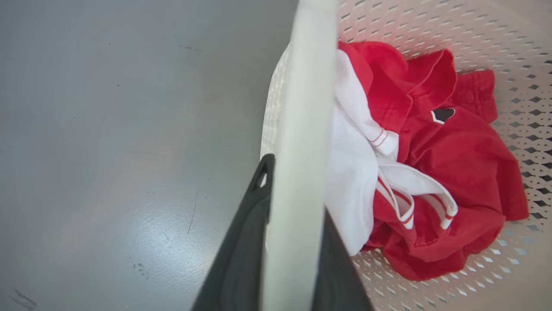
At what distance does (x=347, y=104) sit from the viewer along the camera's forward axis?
0.140m

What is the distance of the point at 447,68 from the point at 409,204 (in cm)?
11.4

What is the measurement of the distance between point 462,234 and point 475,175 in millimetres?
55

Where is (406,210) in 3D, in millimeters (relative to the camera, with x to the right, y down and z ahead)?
(94, 44, 149)

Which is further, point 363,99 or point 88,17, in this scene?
point 88,17

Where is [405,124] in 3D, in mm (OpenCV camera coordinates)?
(111, -21, 178)

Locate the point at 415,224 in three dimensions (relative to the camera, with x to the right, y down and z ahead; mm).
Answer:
(106, 56, 155)

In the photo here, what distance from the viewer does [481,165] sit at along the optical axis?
0.593 ft

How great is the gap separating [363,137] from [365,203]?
0.149 feet

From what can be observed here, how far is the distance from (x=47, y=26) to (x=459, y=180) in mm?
444

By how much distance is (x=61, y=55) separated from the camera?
0.204 metres

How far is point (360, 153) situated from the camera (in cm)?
14.4

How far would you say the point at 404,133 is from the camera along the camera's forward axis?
6.89 inches

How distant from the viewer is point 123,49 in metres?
0.197

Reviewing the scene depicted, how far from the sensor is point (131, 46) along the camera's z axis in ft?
0.644

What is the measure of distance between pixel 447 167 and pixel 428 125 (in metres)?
0.044

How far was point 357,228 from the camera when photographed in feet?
0.469

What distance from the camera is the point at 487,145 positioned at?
181 mm

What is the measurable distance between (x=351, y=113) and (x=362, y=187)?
0.163 feet
